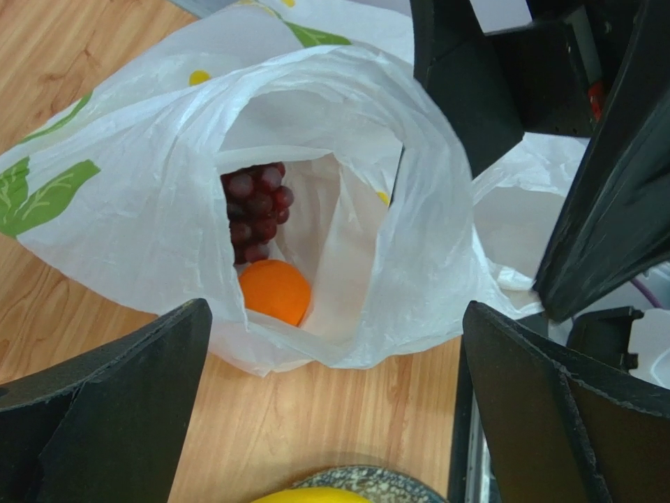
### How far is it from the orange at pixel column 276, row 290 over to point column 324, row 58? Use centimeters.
21.4 centimeters

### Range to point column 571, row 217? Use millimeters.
116 millimeters

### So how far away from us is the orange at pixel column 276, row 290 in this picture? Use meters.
0.345 meters

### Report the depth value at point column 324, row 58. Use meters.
0.158 meters

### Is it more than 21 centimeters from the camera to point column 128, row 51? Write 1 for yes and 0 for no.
1

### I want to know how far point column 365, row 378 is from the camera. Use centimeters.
41.2 centimeters

